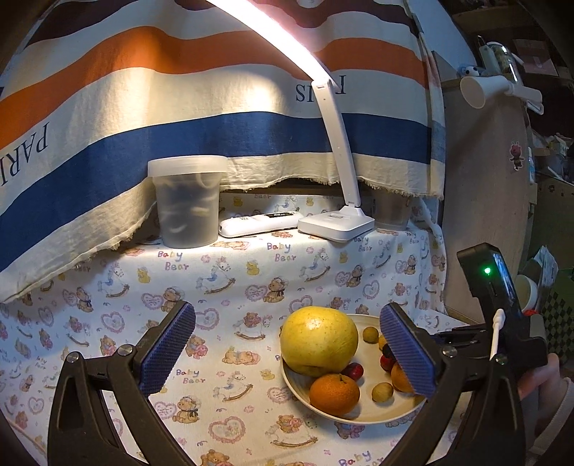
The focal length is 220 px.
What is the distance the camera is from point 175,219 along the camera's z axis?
0.232 meters

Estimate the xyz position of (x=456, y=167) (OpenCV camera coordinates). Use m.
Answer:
(0.345, -0.144, 0.328)

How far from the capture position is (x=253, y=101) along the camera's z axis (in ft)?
0.843

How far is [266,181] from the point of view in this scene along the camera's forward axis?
0.307 meters

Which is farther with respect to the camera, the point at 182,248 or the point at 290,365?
the point at 182,248

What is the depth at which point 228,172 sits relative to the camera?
292mm

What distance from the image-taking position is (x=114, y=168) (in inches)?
6.46

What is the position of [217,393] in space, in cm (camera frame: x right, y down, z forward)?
(-7.5, 17.1, 19.3)

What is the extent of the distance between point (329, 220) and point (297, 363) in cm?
19.8

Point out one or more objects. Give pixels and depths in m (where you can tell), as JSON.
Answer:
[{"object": "worktop", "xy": [222, 283], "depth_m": 0.248}, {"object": "lamp bar", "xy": [272, 32]}, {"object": "striped cloth", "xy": [143, 93], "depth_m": 0.170}]

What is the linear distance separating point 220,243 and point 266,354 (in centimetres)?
15.7

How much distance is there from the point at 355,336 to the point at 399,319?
0.139m

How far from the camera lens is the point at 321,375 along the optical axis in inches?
7.95

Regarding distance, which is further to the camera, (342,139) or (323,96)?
(342,139)

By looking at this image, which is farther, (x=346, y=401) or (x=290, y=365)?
(x=290, y=365)

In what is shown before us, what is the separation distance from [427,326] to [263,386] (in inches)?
13.17

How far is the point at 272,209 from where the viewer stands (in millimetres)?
376

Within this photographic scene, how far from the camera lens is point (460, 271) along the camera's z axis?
342 mm
